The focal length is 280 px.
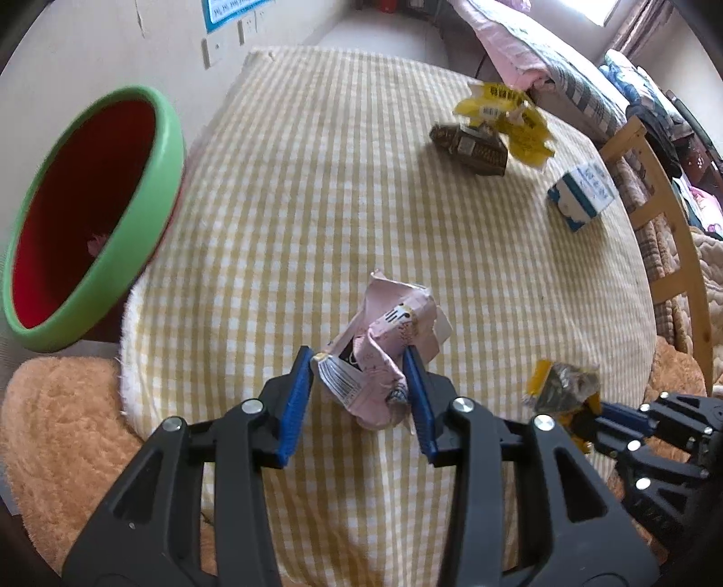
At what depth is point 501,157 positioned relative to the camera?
182 millimetres

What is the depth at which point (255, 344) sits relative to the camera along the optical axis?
13.8 centimetres

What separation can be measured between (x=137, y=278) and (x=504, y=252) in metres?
0.26

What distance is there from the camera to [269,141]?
187 millimetres

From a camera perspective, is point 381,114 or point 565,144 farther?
point 565,144

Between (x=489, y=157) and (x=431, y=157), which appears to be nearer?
(x=489, y=157)

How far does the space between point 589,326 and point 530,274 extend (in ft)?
0.27

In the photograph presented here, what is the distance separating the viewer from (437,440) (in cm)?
6.7

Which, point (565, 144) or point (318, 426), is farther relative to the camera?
point (565, 144)

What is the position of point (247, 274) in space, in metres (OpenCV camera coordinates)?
(-0.064, -0.006, 0.150)

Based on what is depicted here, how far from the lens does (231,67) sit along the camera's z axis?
53.7 centimetres

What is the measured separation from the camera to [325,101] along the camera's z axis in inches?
8.37

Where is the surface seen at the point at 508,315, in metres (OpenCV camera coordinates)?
(0.101, 0.022, 0.169)

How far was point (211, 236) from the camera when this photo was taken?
0.15 metres

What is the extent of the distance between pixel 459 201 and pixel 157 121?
0.781 feet

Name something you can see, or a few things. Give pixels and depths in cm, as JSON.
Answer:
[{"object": "crumpled pink wrapper", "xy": [384, 342], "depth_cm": 10.8}, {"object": "checked table", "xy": [342, 189], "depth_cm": 18.1}, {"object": "green-rimmed bin", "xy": [166, 136], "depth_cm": 13.8}]

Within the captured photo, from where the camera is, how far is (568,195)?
7.79 inches

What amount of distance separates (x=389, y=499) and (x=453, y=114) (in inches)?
12.28
